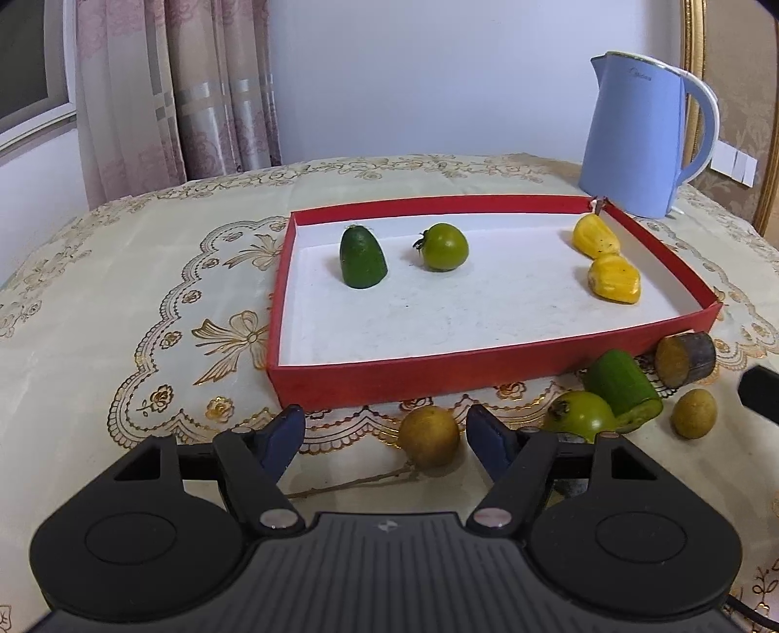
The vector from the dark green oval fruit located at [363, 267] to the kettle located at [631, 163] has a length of 41.0 centimetres.
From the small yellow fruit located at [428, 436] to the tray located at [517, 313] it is 12.7 centimetres.
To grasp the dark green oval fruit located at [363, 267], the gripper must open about 3.0 centimetres.
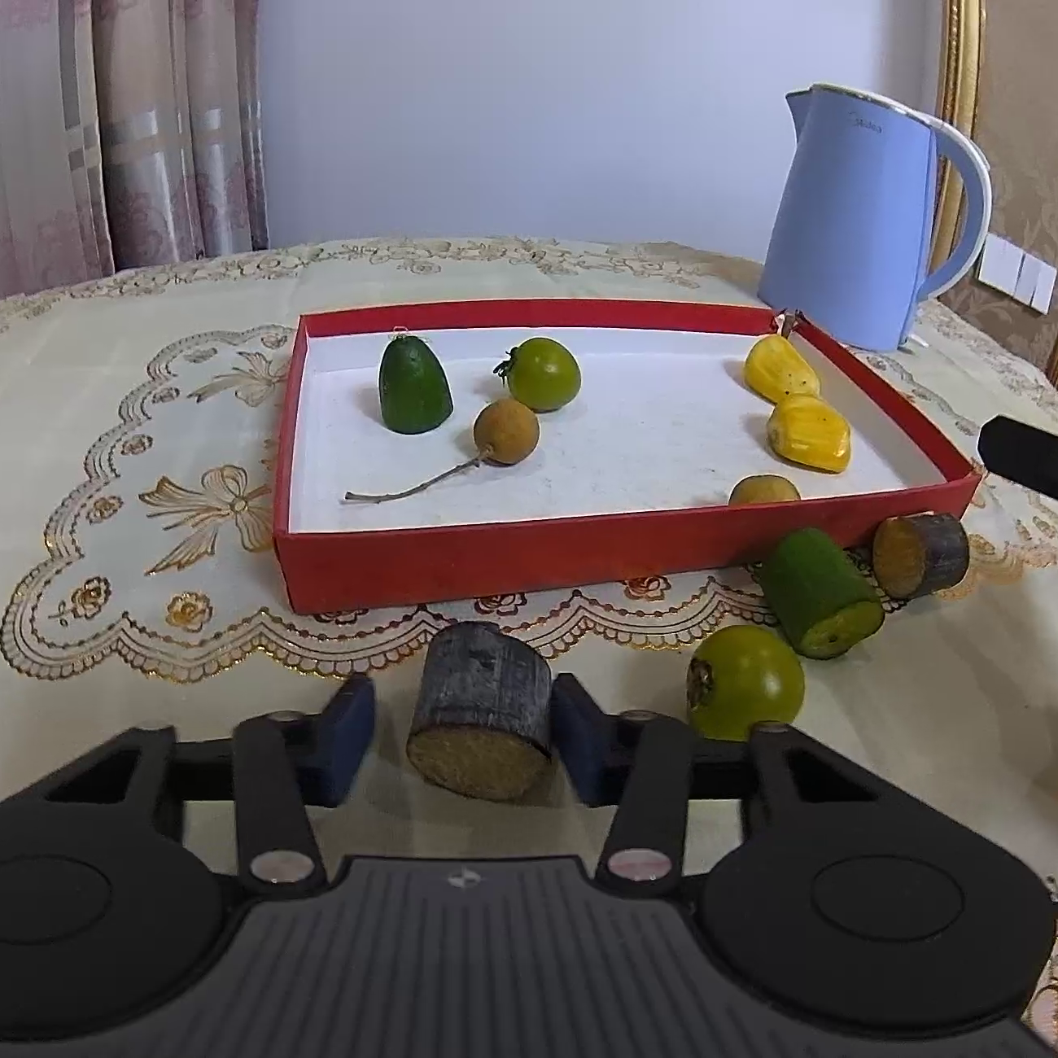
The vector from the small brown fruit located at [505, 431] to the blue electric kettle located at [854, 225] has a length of 41.0 centimetres.
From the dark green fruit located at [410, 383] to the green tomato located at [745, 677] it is 18.3 centimetres.
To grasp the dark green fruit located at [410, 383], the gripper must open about 3.1 centimetres.
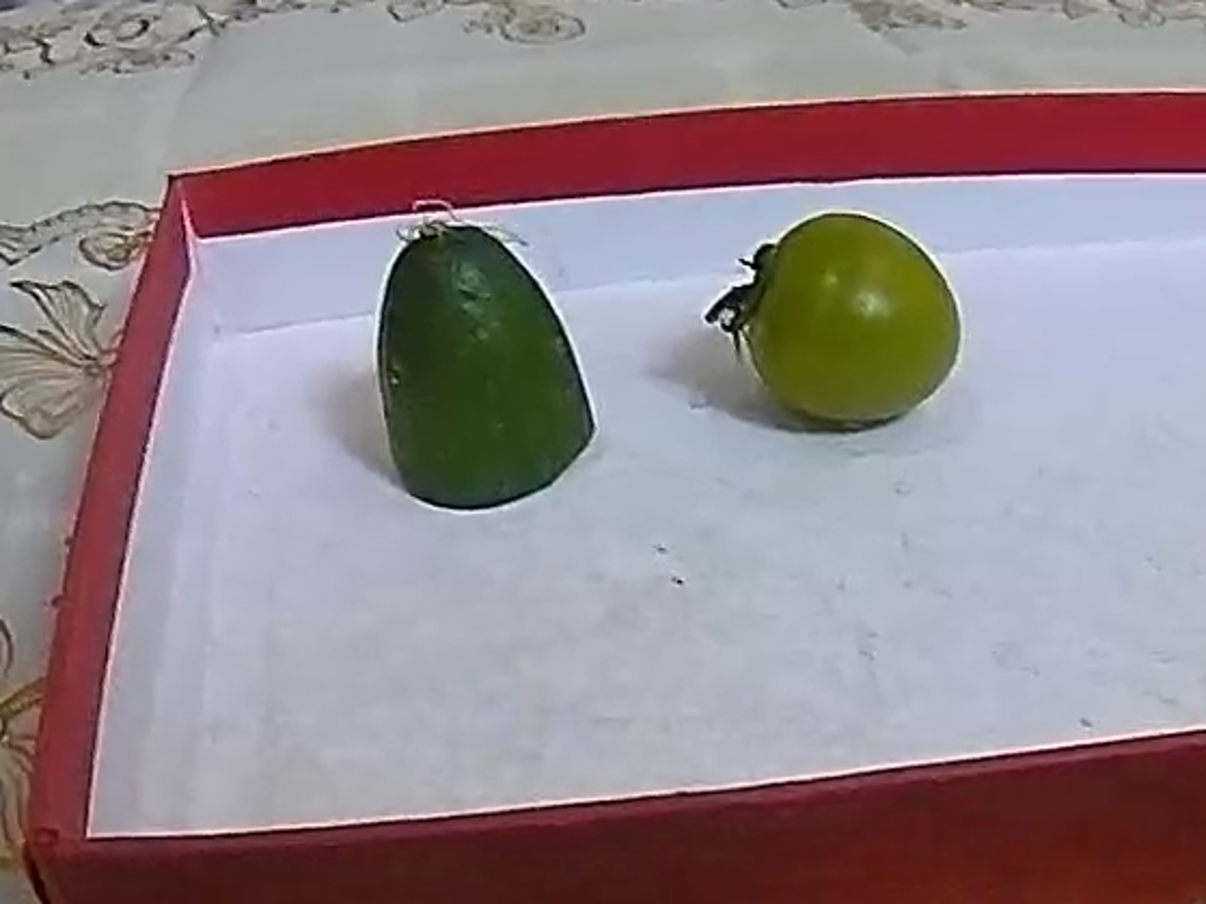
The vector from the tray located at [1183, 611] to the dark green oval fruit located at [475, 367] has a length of 11.3 centimetres.
